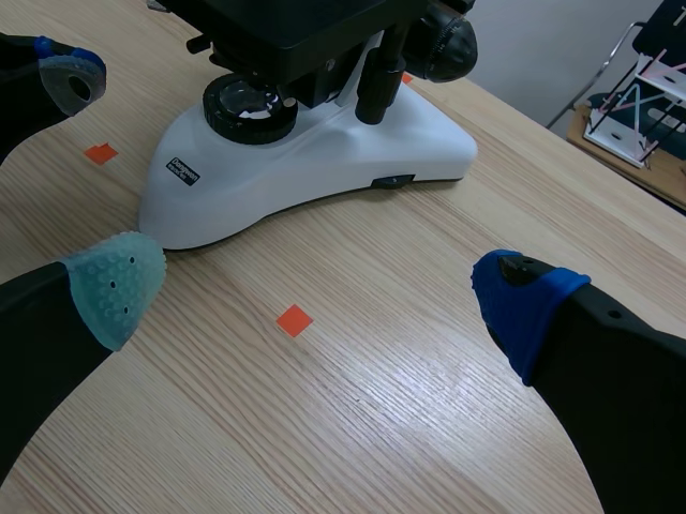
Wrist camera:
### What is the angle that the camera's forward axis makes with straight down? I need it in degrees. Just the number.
33

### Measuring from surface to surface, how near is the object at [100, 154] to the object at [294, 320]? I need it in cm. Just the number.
20

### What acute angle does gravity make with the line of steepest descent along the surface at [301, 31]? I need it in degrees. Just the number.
77

